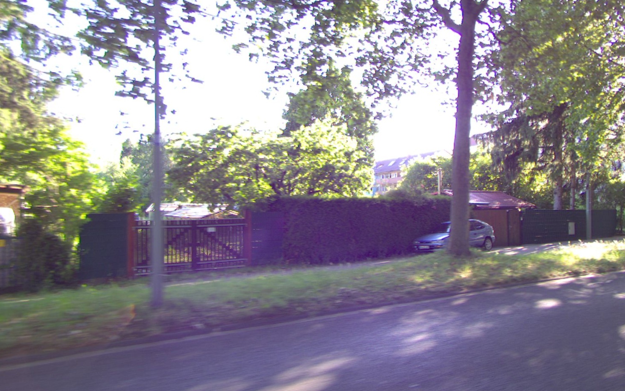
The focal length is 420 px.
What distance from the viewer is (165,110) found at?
8109 millimetres

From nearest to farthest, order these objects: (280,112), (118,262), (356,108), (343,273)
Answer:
1. (343,273)
2. (118,262)
3. (356,108)
4. (280,112)

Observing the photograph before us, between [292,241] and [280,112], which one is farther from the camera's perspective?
[280,112]

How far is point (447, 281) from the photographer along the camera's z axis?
7.22m

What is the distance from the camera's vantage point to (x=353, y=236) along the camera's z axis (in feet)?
55.0

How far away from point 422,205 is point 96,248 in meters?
13.2

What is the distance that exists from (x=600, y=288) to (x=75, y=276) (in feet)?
41.3

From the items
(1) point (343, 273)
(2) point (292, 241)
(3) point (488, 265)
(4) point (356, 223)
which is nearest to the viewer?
(1) point (343, 273)

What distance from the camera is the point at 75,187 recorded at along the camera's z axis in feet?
39.8

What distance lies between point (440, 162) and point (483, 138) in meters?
3.53

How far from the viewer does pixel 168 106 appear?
26.1ft

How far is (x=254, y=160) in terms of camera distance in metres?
16.9

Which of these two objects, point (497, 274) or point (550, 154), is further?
point (550, 154)

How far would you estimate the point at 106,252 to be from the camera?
12280 mm

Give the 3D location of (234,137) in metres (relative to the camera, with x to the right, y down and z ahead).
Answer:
(-3.18, -2.26, 16.93)

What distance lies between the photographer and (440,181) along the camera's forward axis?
107 ft

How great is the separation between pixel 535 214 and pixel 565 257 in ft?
47.3

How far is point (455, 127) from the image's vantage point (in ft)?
33.3

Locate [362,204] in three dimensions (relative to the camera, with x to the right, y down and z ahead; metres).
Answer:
(2.02, 0.35, 16.92)

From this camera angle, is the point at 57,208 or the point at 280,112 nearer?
the point at 57,208

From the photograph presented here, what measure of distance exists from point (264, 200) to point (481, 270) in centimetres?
876

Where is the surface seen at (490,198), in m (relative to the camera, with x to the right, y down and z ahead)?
(11.00, 0.18, 25.88)

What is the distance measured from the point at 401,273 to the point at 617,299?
3.29 m
